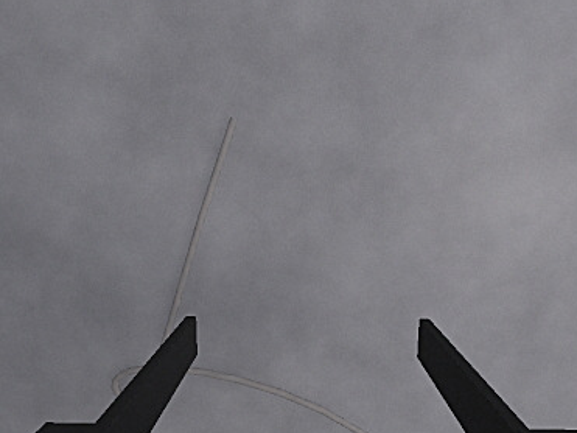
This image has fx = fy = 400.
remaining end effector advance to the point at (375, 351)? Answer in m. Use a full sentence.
Depth-wise, along the approach, the point at (375, 351) lies in front of the fingers by 0.085 metres.
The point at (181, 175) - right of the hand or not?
nope
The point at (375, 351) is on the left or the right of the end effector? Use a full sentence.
In this image, the point at (375, 351) sits on the gripper's right.
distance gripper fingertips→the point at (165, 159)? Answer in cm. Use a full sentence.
The distance separating the point at (165, 159) from the fingertips is 14.9 centimetres.
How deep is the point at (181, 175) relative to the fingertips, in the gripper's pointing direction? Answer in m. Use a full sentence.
Looking down the gripper's axis, the fingertips are behind the point at (181, 175) by 0.087 metres.
